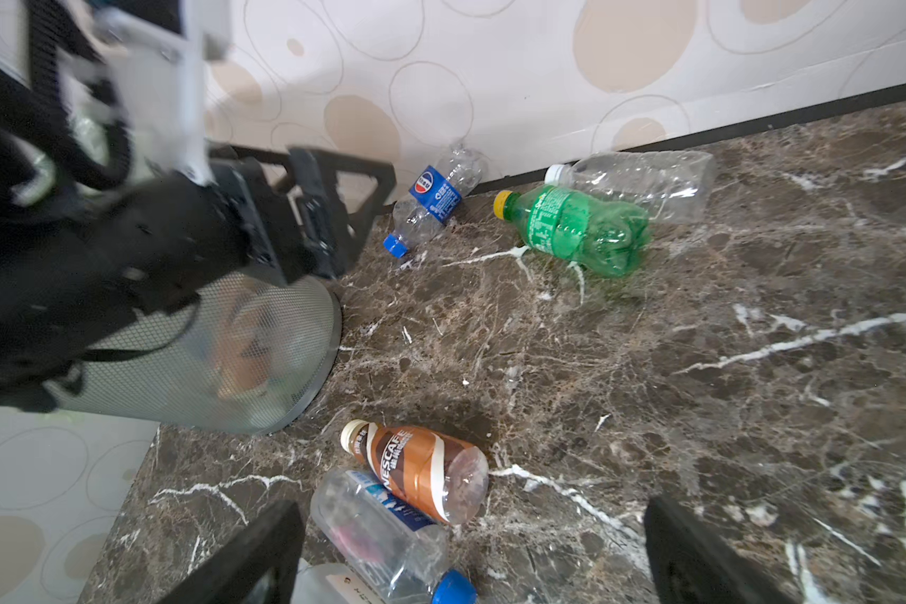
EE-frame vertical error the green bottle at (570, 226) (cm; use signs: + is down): -0.9
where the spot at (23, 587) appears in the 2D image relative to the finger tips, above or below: below
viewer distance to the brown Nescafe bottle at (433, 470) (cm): 27.1
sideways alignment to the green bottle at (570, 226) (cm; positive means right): 9.2
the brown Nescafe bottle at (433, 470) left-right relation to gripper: left
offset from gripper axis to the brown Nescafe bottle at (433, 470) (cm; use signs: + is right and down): (-2.8, 13.5)
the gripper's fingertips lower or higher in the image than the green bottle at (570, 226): lower
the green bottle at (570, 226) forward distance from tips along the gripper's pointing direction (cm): 25.7
